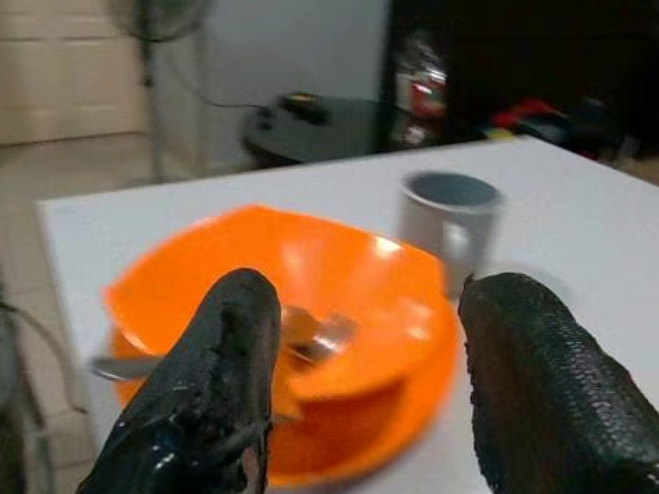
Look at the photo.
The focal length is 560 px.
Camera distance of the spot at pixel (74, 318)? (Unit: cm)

Approx. 39.5 centimeters

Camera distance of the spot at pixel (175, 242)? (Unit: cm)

Approx. 36.9 centimeters

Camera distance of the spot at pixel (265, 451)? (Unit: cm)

Approx. 7.1 centimeters

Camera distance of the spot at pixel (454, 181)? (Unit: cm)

Approx. 47.0 centimeters

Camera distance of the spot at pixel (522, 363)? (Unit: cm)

Approx. 7.1 centimeters

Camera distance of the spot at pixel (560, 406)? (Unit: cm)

Approx. 6.3 centimeters

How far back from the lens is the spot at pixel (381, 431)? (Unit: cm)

Approx. 31.3 centimeters

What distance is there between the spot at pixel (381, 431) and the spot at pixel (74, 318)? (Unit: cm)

Approx. 23.1 centimeters

